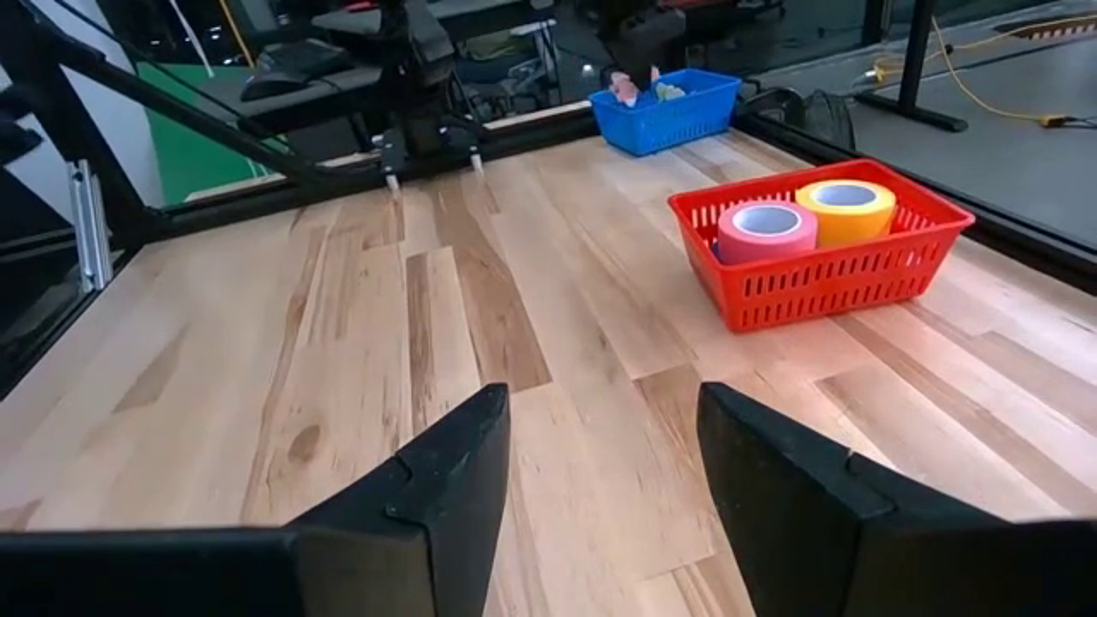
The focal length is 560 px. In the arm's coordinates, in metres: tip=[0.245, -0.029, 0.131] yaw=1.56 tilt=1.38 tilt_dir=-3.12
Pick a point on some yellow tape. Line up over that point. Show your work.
Yellow tape: pixel (844, 206)
Spot straight below the gripper: below the image
Gap right in the image ≈ 0.160 m
Gap up in the image ≈ 0.252 m
Image right, in the arm's axes = (cos(yaw), sin(yaw)) = (cos(1.56), sin(1.56)) = (0.011, 1.000)
Image up, in the arm's axes = (-sin(yaw), cos(yaw)) = (-1.000, 0.011)
Move = gap right * image right + gap up * image up = 0.160 * (0.011, 1.000) + 0.252 * (-1.000, 0.011) = (-0.250, 0.163) m
New position = tip + move = (0.245, -0.029) + (-0.250, 0.163) = (-0.005, 0.134) m
Distance to move = sqrt((-0.250)^2 + 0.163^2) = 0.298 m
Lined up before moving (within 0.02 m)? 0.298 >= 0.02, so no
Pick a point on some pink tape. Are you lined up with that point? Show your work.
Pink tape: pixel (767, 227)
Spot straight below the gripper: below the image
Gap right in the image ≈ 0.110 m
Gap up in the image ≈ 0.249 m
Image right, in the arm's axes = (cos(yaw), sin(yaw)) = (cos(1.56), sin(1.56)) = (0.011, 1.000)
Image up, in the arm's axes = (-sin(yaw), cos(yaw)) = (-1.000, 0.011)
Move = gap right * image right + gap up * image up = 0.110 * (0.011, 1.000) + 0.249 * (-1.000, 0.011) = (-0.248, 0.113) m
New position = tip + move = (0.245, -0.029) + (-0.248, 0.113) = (-0.003, 0.084) m
Distance to move = sqrt((-0.248)^2 + 0.113^2) = 0.273 m
Lined up (within 0.02 m)? 0.273 >= 0.02, so no
